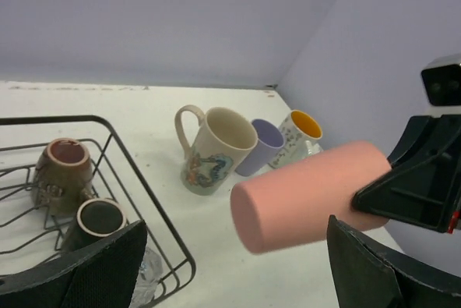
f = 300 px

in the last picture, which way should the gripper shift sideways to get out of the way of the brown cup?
Right.
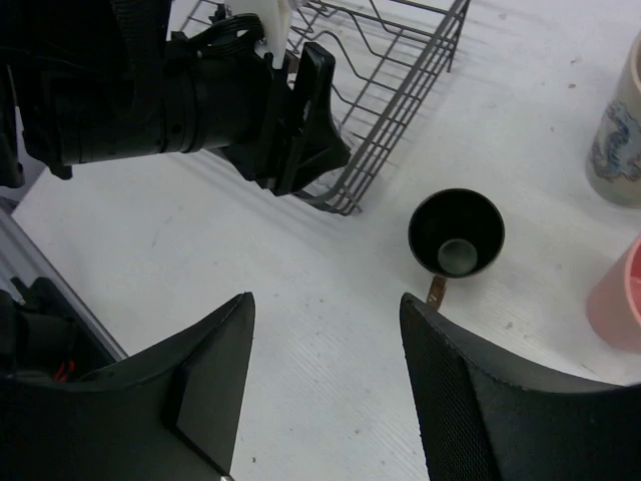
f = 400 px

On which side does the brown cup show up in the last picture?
Right.
